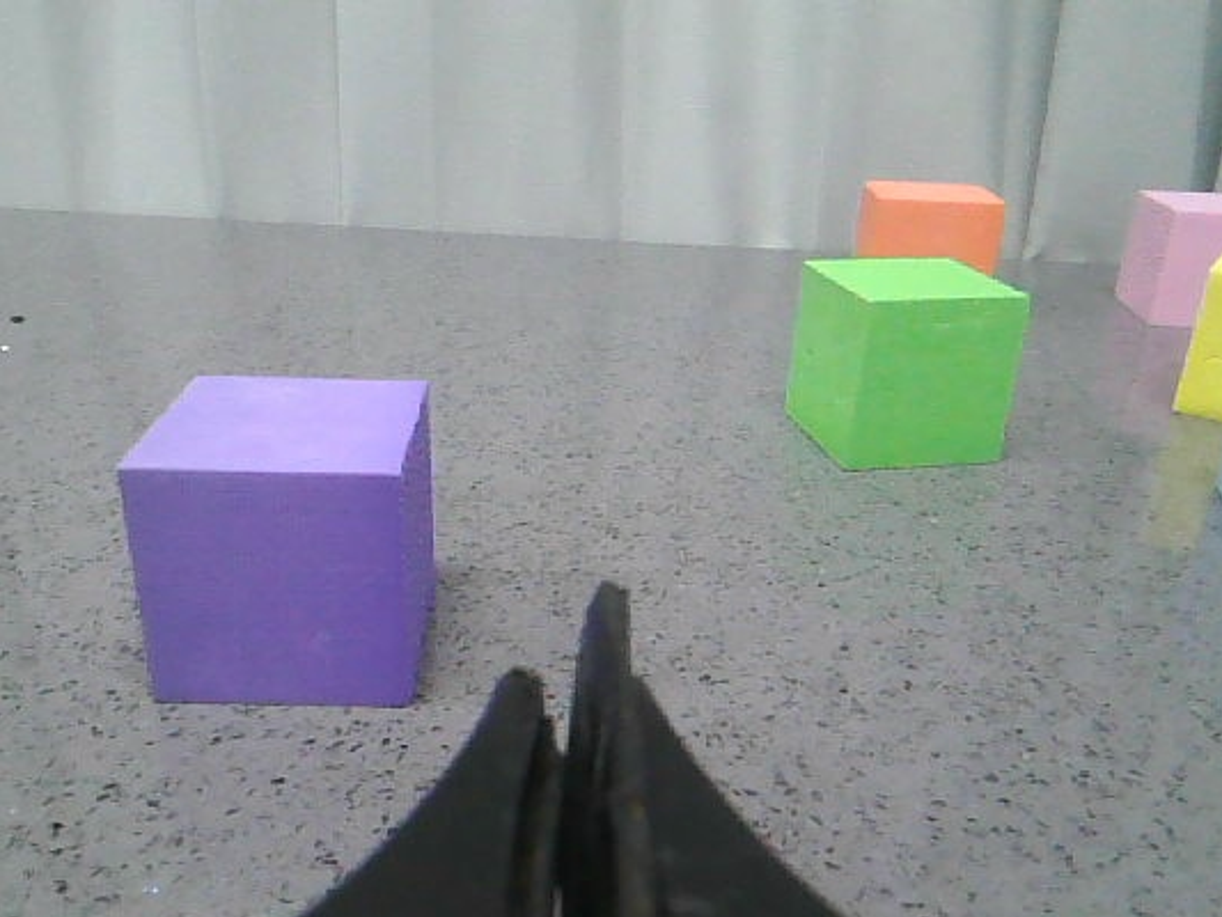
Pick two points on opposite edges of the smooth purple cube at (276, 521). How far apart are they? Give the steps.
True size ~ 8.2 cm
Edge pixels: (276, 377), (276, 702)
Apparent size = 702 - 377 = 325 px
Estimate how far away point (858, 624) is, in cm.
30.3
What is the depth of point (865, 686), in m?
0.277
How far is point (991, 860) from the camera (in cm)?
22.2
